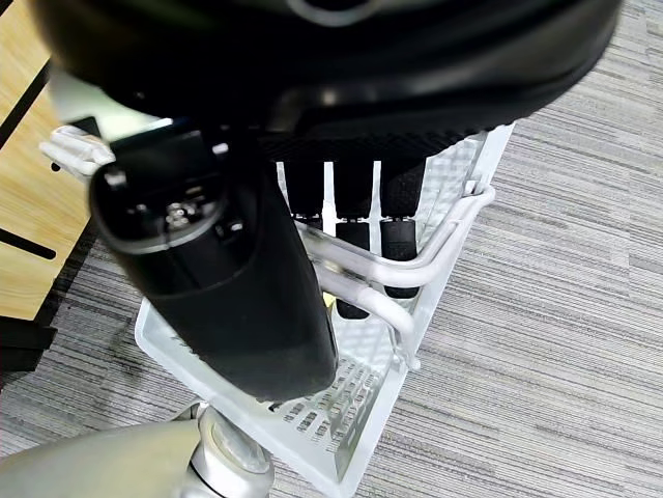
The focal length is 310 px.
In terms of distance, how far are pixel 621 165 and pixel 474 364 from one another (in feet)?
2.11

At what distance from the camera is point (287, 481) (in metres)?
0.54

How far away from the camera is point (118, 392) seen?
0.59 m

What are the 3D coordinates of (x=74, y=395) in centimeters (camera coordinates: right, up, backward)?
(-48.5, -25.9, -58.9)

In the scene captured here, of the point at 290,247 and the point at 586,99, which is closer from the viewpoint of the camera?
the point at 290,247

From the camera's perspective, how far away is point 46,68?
45.6 centimetres

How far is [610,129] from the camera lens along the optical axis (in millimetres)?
805

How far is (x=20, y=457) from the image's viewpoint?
150 mm

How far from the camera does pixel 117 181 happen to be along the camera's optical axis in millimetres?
55

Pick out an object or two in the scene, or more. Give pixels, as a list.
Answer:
- basket handle (414, 270)

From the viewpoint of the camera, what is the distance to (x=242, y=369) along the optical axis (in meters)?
0.09

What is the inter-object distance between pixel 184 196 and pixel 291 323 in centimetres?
3.9

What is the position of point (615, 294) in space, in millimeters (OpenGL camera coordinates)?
(607, -74, -657)

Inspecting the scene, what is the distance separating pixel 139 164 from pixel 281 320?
0.141 ft

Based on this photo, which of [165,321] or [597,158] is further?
[597,158]

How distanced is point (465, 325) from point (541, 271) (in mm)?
214

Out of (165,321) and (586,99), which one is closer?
(165,321)

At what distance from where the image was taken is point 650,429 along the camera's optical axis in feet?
1.86
